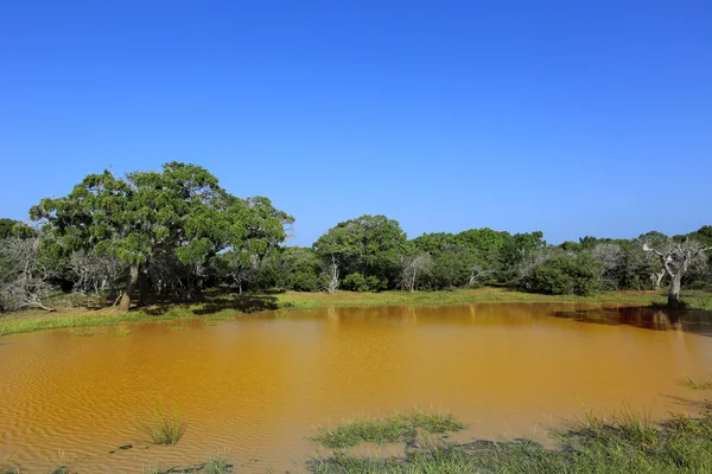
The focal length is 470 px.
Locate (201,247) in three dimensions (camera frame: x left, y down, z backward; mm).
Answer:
(6428, 419, -19344)

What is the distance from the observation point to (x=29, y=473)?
20.3 ft

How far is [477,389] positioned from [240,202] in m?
17.1

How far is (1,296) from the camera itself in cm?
2048

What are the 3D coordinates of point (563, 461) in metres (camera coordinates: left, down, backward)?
(-2.27, 2.46, -5.10)

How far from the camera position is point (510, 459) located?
5.49 meters

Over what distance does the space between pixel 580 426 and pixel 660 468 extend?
10.2 feet

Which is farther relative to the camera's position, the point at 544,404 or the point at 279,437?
the point at 544,404

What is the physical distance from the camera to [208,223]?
19547 millimetres

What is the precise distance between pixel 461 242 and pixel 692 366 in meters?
35.9

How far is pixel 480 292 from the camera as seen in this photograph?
34.4m

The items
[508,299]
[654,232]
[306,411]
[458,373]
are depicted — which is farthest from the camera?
[654,232]

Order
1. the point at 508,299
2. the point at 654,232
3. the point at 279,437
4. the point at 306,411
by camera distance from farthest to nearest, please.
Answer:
the point at 654,232 → the point at 508,299 → the point at 306,411 → the point at 279,437

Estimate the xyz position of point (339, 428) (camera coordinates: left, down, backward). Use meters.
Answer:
(0.26, 3.06, -7.43)

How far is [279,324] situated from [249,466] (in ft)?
46.6

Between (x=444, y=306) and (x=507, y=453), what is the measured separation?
2195cm

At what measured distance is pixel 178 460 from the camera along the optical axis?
6.45 m

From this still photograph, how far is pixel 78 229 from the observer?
19.6m

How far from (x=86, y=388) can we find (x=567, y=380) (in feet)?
36.1

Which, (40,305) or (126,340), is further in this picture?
(40,305)

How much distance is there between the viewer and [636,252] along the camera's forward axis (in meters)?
32.8

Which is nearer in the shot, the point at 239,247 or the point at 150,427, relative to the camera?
the point at 150,427

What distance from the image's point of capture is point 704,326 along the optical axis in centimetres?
1842
